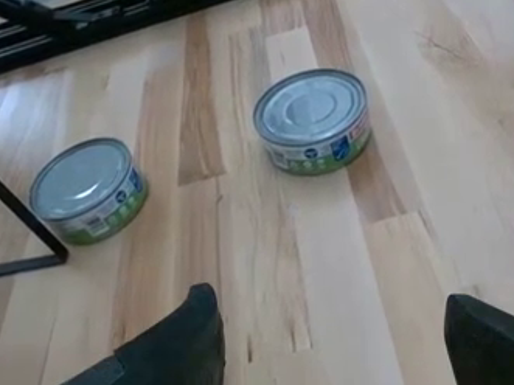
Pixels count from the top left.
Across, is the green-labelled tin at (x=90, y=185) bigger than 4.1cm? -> yes
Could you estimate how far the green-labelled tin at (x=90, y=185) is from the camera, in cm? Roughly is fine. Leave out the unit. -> 38
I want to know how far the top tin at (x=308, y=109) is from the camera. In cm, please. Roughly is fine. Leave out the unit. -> 37
